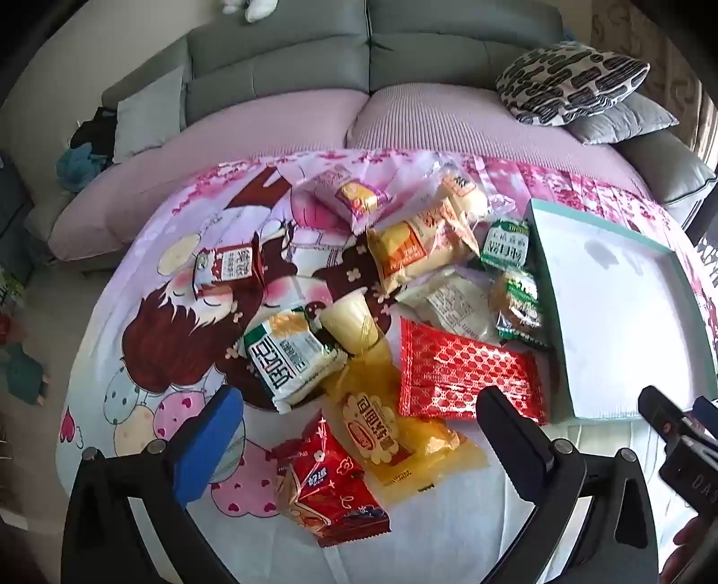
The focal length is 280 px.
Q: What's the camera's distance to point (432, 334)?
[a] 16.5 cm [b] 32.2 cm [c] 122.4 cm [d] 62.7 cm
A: [a] 16.5 cm
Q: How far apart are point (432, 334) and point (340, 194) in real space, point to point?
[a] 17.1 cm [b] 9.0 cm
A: [a] 17.1 cm
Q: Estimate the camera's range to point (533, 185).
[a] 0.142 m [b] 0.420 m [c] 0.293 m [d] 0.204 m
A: [c] 0.293 m
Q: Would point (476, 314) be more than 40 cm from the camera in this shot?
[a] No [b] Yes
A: [a] No
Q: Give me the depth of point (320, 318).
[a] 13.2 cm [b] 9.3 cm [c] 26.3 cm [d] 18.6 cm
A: [d] 18.6 cm
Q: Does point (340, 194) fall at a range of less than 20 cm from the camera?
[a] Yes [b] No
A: [b] No
